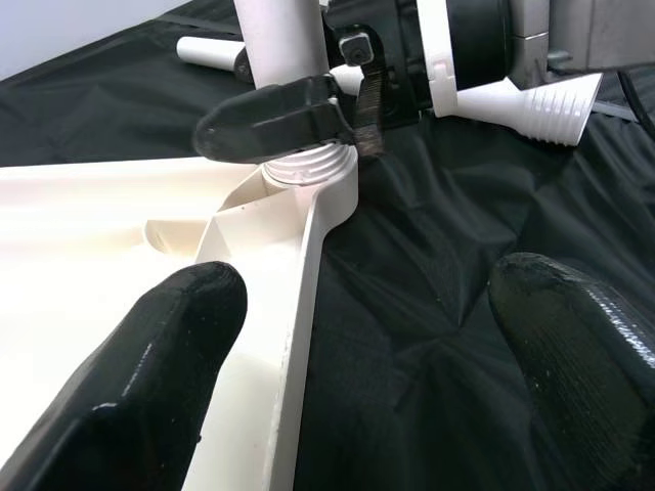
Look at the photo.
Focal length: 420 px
Q: am i right that the point at (x=310, y=223) is further from camera than the point at (x=511, y=29)
A: Yep
Q: Measured from the camera, is the point at (x=615, y=236) farther than the point at (x=325, y=437)?
A: Yep
Q: distance from the point at (x=392, y=56) to the point at (x=183, y=271) (cm)?
A: 11.9 centimeters
